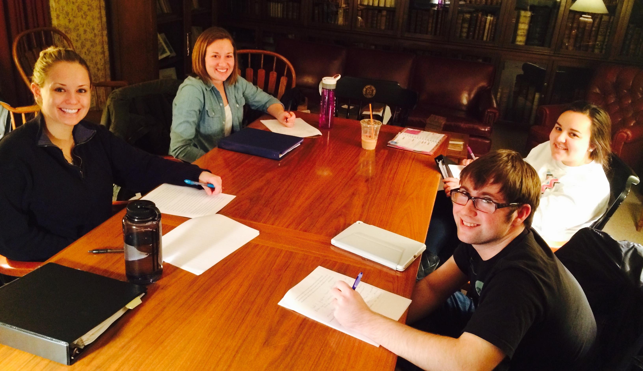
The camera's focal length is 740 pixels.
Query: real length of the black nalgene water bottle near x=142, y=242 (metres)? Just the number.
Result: 0.20
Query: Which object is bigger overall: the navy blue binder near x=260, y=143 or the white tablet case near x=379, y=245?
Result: navy blue binder
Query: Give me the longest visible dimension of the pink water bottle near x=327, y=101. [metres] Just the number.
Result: 0.21
